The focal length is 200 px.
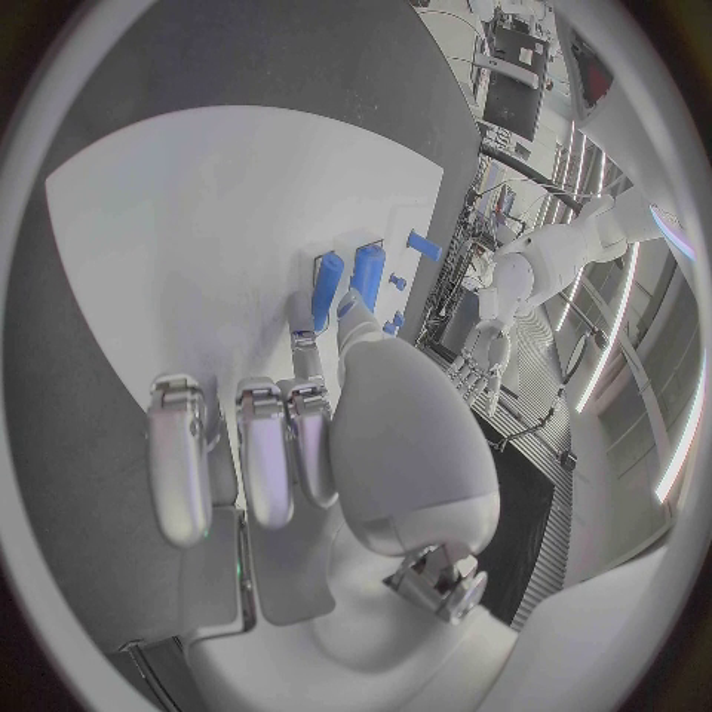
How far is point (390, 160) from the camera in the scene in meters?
0.141

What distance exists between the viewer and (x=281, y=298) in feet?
0.397

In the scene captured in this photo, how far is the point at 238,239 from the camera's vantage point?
8.1cm

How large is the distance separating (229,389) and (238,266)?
0.065 metres

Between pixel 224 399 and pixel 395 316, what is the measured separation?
0.903 ft

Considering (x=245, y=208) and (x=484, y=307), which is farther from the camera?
(x=484, y=307)

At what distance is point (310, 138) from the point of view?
0.270 ft

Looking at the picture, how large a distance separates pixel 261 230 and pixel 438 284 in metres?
0.722

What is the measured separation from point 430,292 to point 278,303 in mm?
631

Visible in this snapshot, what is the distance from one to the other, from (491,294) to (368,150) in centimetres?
30.6

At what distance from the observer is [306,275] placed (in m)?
0.130

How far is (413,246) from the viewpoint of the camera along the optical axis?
228 mm

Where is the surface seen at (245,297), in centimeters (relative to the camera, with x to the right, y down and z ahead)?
(-5.7, -2.6, 9.9)

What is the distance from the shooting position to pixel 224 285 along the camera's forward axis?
0.086 m

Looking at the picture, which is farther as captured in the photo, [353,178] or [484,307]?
[484,307]

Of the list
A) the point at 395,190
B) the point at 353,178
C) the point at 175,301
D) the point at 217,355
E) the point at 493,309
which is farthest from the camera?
the point at 493,309

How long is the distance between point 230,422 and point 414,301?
443 mm

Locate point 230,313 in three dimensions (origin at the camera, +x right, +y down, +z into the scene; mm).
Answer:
(-64, -18, 96)

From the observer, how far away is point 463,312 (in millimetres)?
1002

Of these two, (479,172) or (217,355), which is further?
(479,172)

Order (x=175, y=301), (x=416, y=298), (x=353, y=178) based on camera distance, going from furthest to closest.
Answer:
(x=416, y=298)
(x=353, y=178)
(x=175, y=301)

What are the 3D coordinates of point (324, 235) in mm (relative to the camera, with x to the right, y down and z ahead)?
(-17, -66, 125)

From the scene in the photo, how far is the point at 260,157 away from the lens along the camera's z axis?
69 millimetres
